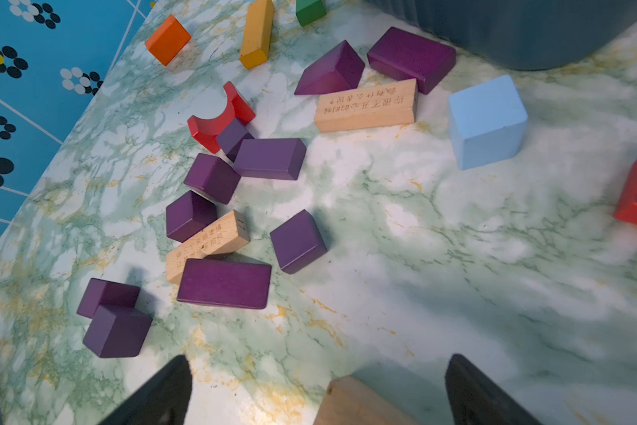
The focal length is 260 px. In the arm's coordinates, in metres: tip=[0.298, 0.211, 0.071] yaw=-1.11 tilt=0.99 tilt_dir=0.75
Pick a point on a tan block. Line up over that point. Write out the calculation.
Tan block: pixel (364, 422)
Going straight down, the gripper lands at: (356, 367)
Error right in the picture ~ 0.010 m
Error up in the picture ~ -0.018 m
Picture right, in the arm's axes = (cos(yaw), sin(yaw)) = (cos(-1.11), sin(-1.11)) = (0.445, -0.896)
Picture up, in the arm's axes = (-sin(yaw), cos(yaw)) = (0.896, 0.445)
Move = error right * picture right + error up * picture up = 0.010 * (0.445, -0.896) + (-0.018) * (0.896, 0.445) = (-0.012, -0.017) m
Target = tip + move = (0.298, 0.211) + (-0.012, -0.017) = (0.286, 0.194) m
Length of the move = sqrt((-0.012)**2 + (-0.017)**2) = 0.021 m
Lined up before moving (within 0.02 m)? 0.021 >= 0.02, so no
